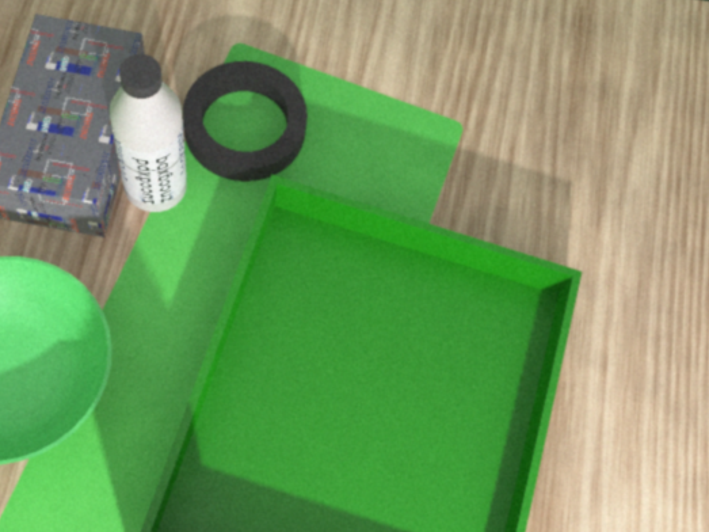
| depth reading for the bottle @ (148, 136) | 31 inches |
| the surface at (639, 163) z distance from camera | 38 inches |
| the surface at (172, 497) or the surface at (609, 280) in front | the surface at (172, 497) |
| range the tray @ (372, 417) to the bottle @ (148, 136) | 11 inches |
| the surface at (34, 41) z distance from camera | 34 inches |
